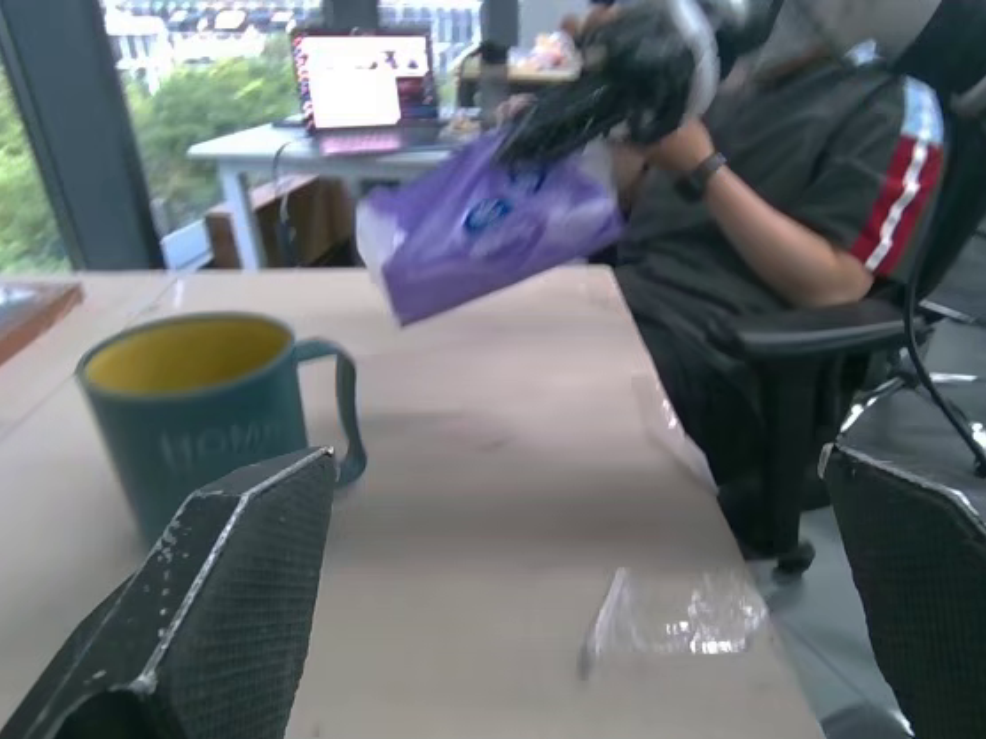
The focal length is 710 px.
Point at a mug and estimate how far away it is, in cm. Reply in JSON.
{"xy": [176, 420], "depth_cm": 25.4}
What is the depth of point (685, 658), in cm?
25.4
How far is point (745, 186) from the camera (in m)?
0.908
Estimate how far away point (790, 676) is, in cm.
24.7
